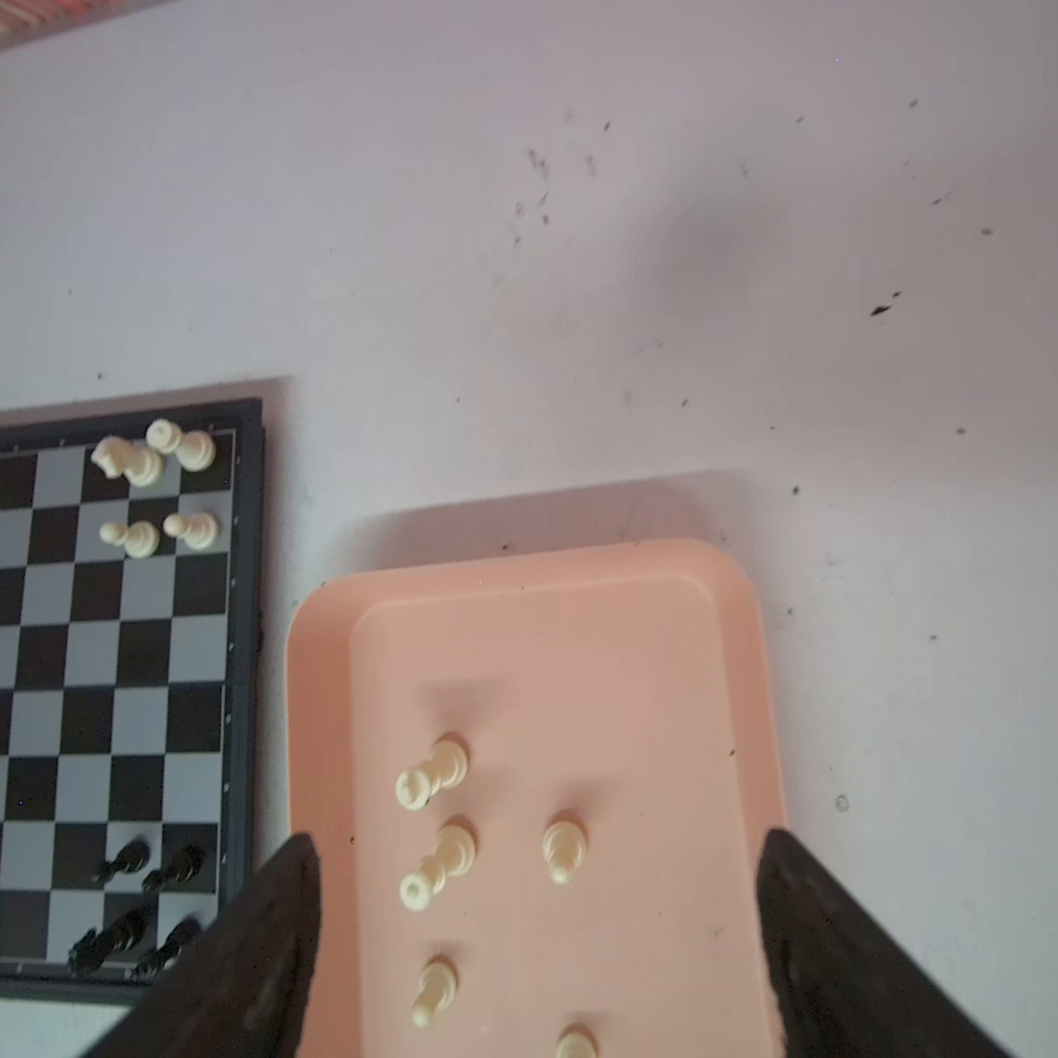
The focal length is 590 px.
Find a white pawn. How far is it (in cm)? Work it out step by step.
Location: (453, 853)
Edges: (409, 907), (468, 832)
Span in pixels = √((468 - 409)² + (907 - 832)²) = 95 px
Actual span ≈ 3.9 cm
Depth = focal length × actual span / span in pixels = 590 × 3.9 / 95 = 24.2 cm
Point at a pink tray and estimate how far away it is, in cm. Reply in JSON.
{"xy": [589, 663], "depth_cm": 25.9}
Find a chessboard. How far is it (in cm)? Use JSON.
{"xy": [30, 696], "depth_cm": 28.1}
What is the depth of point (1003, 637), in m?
0.236
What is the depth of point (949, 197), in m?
0.266
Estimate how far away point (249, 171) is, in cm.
33.2
